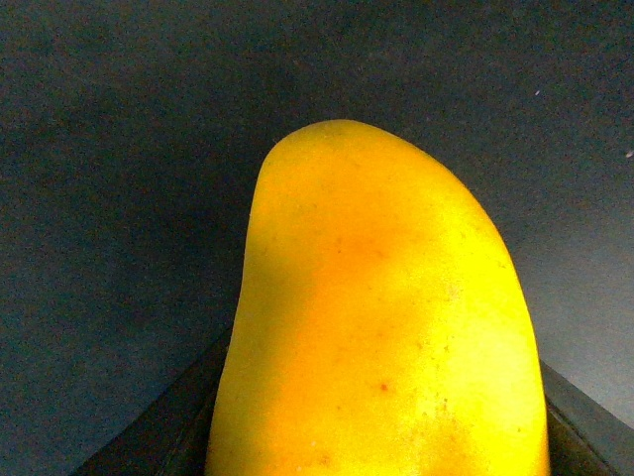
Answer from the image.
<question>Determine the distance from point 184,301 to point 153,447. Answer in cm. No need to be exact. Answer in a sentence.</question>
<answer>The real-world distance between point 184,301 and point 153,447 is approximately 8 cm.</answer>
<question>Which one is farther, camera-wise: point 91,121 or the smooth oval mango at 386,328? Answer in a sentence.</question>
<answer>From the camera's viewpoint, the farther of point 91,121 and the smooth oval mango at 386,328 is point 91,121.</answer>
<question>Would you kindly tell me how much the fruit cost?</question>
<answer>Sorry, I can't tell from a photo.</answer>
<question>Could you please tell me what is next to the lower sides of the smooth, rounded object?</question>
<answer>Dark, ridged material is next to its lower sides.</answer>
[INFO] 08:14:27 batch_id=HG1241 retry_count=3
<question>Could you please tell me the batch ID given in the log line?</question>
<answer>The batch ID is HG1241.</answer>
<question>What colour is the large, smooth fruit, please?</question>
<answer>Yellow and orange</answer>
